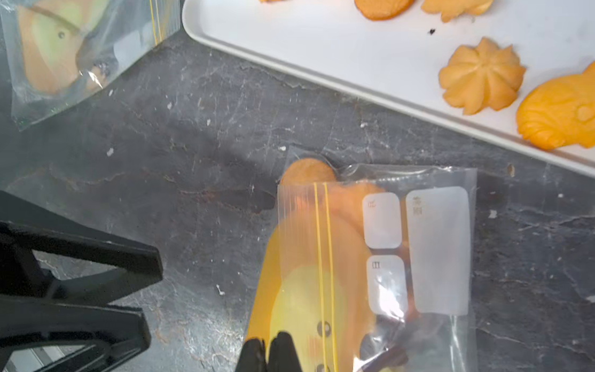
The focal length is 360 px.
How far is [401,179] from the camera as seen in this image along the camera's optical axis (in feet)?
0.735

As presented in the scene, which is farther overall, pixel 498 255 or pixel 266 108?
pixel 266 108

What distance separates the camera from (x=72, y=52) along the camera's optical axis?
346 mm

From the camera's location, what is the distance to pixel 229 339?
24.6 centimetres

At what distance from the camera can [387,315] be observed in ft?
0.656

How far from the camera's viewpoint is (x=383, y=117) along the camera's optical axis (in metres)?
0.243

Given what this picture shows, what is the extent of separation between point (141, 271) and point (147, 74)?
228 millimetres

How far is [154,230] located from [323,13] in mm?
207

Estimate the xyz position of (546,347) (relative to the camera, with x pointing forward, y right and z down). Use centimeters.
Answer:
(19.4, 12.1, 7.3)

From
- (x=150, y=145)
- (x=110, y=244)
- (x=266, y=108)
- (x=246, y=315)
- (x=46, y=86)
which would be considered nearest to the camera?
(x=110, y=244)

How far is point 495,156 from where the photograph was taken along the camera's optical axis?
21.8 centimetres

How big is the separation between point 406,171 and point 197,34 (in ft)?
0.677

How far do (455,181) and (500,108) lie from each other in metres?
0.047

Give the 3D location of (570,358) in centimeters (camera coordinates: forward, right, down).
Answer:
(19.1, 12.9, 7.6)

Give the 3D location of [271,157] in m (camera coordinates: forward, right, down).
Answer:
(0.264, -0.021, -0.020)

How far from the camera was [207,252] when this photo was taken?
264 mm

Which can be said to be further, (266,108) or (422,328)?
(266,108)

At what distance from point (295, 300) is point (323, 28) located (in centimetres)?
18.3

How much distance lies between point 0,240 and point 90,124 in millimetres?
229

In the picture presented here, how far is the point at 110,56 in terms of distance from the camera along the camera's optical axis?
0.339m

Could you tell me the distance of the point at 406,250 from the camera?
0.668 feet

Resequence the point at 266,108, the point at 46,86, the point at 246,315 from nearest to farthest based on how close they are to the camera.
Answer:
the point at 246,315 < the point at 266,108 < the point at 46,86
